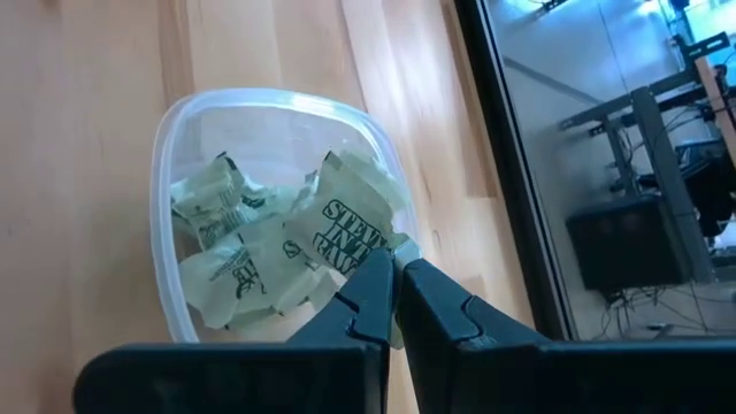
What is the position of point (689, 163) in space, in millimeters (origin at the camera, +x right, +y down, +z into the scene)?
(2055, -263, 2353)

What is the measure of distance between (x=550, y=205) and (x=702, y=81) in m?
1.12

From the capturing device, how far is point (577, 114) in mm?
2616

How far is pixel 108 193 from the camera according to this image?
0.423 ft

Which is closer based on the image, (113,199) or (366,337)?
(366,337)

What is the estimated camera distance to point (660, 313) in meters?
2.55

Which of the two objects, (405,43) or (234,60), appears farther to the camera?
(405,43)

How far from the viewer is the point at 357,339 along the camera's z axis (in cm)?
6.0

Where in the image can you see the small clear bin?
[167, 150]

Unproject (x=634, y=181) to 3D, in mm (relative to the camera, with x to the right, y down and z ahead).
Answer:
(1796, -162, 2483)

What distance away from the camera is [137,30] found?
0.15 m

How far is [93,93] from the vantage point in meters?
0.13

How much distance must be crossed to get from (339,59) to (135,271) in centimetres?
15.5

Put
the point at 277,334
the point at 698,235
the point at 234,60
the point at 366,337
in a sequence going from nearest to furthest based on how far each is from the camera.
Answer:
1. the point at 366,337
2. the point at 277,334
3. the point at 234,60
4. the point at 698,235

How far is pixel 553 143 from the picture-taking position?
8.105 feet

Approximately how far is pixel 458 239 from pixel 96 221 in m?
0.19

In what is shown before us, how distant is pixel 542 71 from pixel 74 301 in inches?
119.74

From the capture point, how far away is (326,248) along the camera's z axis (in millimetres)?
119
